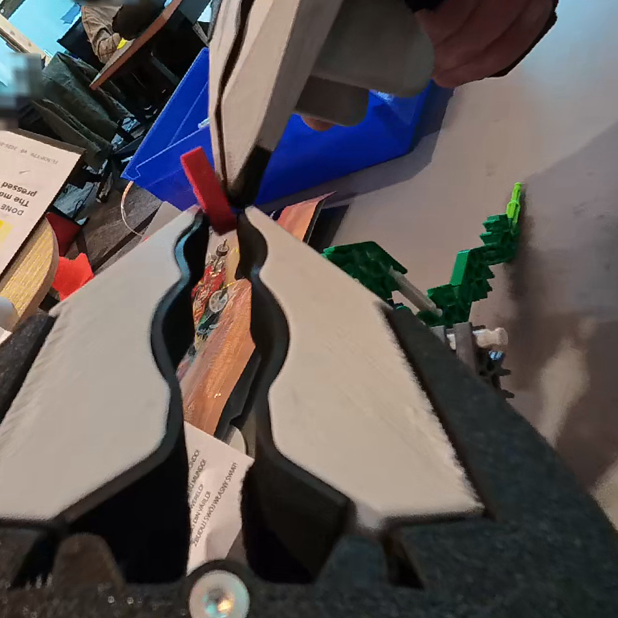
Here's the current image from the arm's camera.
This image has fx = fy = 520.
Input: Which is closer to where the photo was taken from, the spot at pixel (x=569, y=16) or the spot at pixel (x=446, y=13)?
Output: the spot at pixel (x=446, y=13)
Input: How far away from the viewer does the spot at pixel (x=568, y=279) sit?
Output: 25.7 cm
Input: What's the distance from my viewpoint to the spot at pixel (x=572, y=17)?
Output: 35.5 cm
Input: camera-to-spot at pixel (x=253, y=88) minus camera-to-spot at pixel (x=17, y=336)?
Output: 4.8 cm
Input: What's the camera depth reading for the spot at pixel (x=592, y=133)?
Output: 29.4 cm
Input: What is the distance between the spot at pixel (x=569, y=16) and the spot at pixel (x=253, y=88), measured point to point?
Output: 31.8 cm
